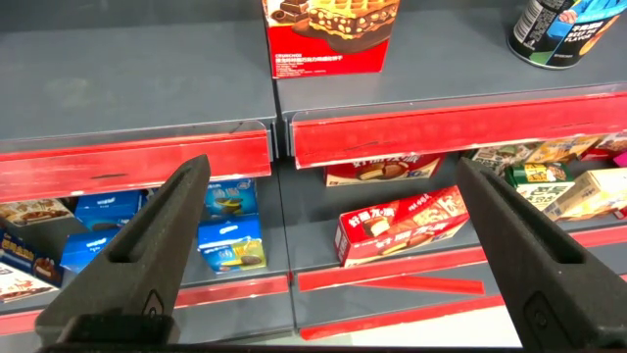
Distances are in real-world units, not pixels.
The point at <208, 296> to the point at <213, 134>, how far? About 43.0 centimetres apart.
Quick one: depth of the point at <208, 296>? Somewhere near 57.9 centimetres.
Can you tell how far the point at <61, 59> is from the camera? Looks like 28.4 centimetres.
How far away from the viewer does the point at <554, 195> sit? I'd say 54.7 centimetres.
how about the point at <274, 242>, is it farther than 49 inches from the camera No
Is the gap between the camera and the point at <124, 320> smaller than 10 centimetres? Yes
